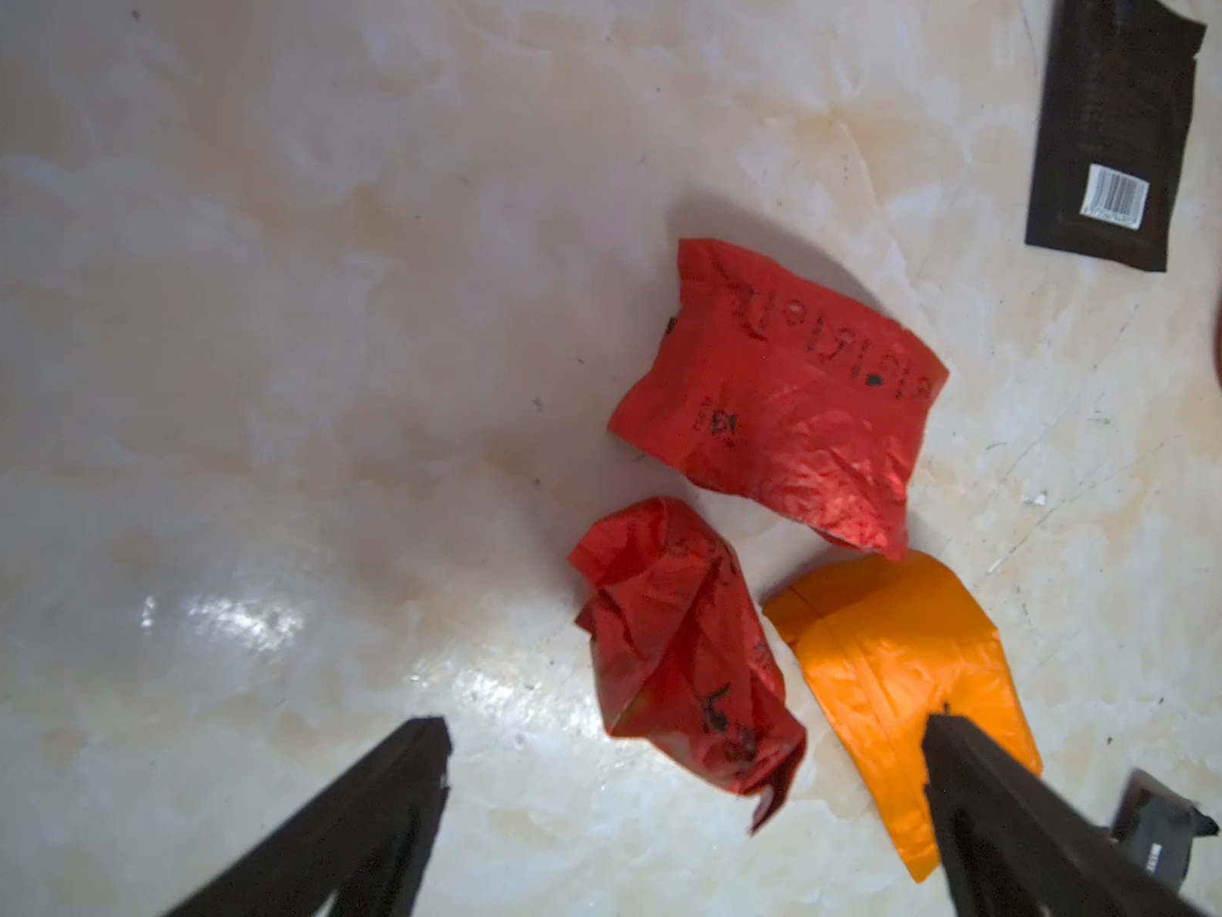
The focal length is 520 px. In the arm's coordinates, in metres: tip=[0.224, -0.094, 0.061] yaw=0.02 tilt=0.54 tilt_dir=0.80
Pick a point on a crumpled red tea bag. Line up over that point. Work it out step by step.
Crumpled red tea bag: pixel (680, 651)
Where the gripper would land: (660, 713)
Offset right in the image ≈ 0.005 m
Offset up in the image ≈ 0.011 m
Image right, in the arm's axes = (cos(yaw), sin(yaw)) = (cos(0.02), sin(0.02)) = (1.000, 0.020)
Image up, in the arm's axes = (-sin(yaw), cos(yaw)) = (-0.020, 1.000)
Move = offset right × image right + offset up × image up = 0.005 × (1.000, 0.020) + 0.011 × (-0.020, 1.000) = (0.005, 0.011) m
New position = tip + move = (0.224, -0.094) + (0.005, 0.011) = (0.229, -0.083) m
Length of the move = √(0.005² + 0.011²) = 0.012 m
Lined up to begin with (within 0.02 m)? 0.012 < 0.02, so yes
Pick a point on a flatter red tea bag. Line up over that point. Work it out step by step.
Flatter red tea bag: pixel (782, 404)
Where the gripper would land: (660, 713)
Offset right in the image ≈ 0.036 m
Offset up in the image ≈ 0.059 m
Image right, in the arm's axes = (cos(yaw), sin(yaw)) = (cos(0.02), sin(0.02)) = (1.000, 0.020)
Image up, in the arm's axes = (-sin(yaw), cos(yaw)) = (-0.020, 1.000)
Move = offset right × image right + offset up × image up = 0.036 × (1.000, 0.020) + 0.059 × (-0.020, 1.000) = (0.035, 0.060) m
New position = tip + move = (0.224, -0.094) + (0.035, 0.060) = (0.259, -0.034) m
Length of the move = √(0.035² + 0.060²) = 0.069 m
Lined up to begin with (within 0.02 m)? 0.069 ≥ 0.02, so no
